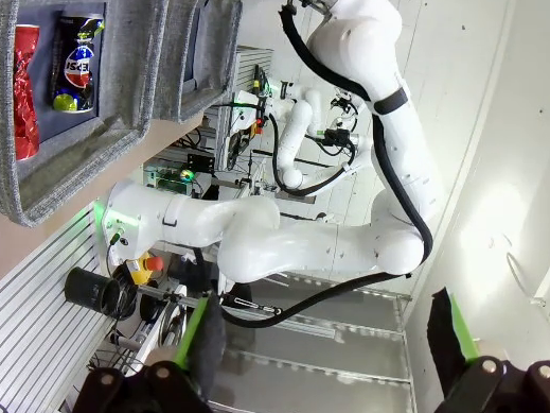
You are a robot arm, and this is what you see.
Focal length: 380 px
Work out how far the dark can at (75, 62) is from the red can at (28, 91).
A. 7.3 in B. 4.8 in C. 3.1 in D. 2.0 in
C.
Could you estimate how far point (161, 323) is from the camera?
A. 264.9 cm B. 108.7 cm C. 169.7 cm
B.
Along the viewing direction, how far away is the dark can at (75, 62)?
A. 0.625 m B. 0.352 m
B.
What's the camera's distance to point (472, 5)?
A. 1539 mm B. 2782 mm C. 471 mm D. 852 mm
B.
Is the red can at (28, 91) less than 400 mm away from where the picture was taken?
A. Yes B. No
A.
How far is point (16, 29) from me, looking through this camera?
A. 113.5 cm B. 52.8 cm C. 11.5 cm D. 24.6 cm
D.
